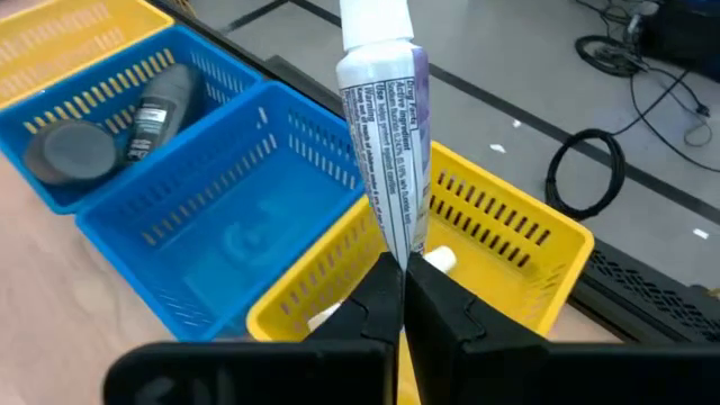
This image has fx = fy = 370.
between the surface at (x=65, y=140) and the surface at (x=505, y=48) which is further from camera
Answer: the surface at (x=505, y=48)
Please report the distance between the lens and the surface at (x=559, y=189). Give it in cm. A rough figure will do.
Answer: 130 centimetres
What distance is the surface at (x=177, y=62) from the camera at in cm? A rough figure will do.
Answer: 30 centimetres
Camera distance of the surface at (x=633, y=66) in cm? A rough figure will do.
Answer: 169 centimetres
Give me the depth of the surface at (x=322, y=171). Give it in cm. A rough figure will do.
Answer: 28 centimetres
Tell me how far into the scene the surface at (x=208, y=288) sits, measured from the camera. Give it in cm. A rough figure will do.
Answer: 24 centimetres
